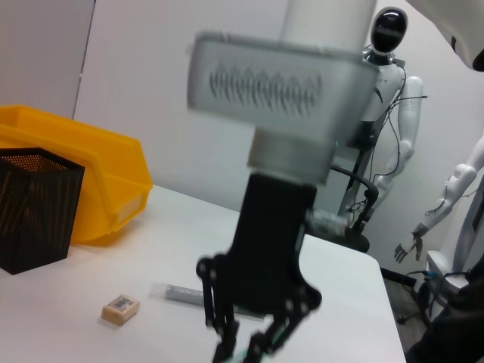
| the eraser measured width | 3.1 cm |
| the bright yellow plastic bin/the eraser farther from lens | the bright yellow plastic bin |
